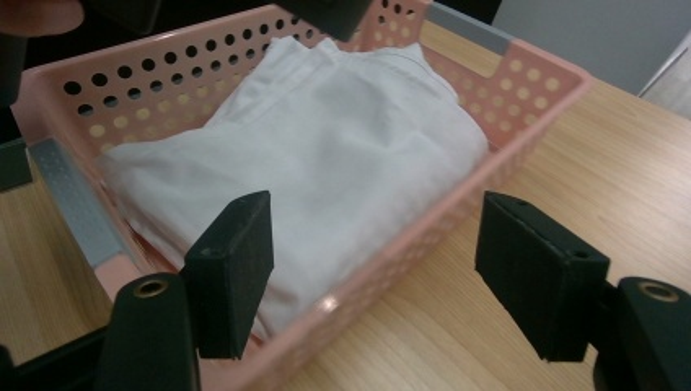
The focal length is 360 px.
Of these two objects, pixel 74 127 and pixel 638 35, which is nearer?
pixel 74 127

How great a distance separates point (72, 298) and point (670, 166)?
46.5cm

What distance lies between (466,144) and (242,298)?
0.730 ft

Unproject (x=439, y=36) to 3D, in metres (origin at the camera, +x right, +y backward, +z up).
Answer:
(0.119, -0.445, 0.200)

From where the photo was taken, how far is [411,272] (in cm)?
22.4

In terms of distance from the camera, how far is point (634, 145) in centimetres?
33.0

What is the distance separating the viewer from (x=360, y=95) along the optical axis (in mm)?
266

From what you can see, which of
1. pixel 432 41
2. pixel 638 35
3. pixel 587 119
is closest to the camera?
pixel 587 119

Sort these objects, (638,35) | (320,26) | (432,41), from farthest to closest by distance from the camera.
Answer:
(638,35)
(432,41)
(320,26)

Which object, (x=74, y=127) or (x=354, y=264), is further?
(x=74, y=127)

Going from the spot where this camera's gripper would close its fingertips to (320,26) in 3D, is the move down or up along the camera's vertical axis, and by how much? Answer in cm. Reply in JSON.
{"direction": "up", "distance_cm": 6.4}

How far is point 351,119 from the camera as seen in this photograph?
261mm

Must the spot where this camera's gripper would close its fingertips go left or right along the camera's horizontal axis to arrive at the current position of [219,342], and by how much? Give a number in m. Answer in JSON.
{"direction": "left", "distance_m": 0.034}

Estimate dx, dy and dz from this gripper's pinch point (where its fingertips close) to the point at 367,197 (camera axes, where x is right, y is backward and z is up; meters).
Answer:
(0.004, -0.096, 0.005)

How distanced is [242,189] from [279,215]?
3.4 cm

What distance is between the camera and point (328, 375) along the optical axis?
18.2cm

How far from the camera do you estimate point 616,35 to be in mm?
1382

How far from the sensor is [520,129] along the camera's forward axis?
0.284 metres

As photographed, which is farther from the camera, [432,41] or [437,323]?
[432,41]

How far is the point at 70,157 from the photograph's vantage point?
161mm

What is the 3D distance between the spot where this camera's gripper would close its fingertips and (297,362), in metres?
0.093

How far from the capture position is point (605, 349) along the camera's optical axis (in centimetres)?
6.7

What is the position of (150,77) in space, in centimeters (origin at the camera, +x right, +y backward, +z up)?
(-13.4, -24.3, 8.1)

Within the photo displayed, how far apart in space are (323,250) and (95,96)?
0.180 m

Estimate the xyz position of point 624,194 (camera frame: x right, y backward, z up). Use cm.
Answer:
(22.8, -28.6, 0.0)

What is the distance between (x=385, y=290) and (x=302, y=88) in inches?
6.52

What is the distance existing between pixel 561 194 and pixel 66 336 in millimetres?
341
